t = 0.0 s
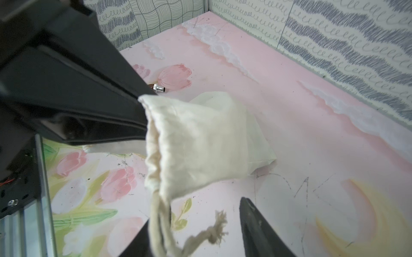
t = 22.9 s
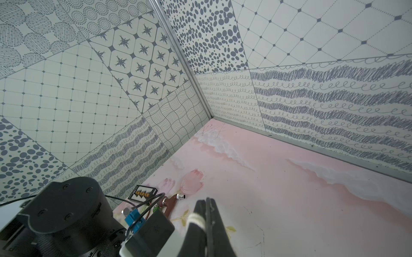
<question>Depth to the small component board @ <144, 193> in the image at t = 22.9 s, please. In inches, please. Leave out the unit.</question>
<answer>25.1</answer>
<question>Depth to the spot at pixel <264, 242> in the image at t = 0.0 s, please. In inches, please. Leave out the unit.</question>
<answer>2.5</answer>
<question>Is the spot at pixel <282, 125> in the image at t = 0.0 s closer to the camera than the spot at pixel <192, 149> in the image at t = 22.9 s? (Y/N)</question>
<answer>Y</answer>
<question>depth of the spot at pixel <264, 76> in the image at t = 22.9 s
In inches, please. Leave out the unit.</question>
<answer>18.5</answer>
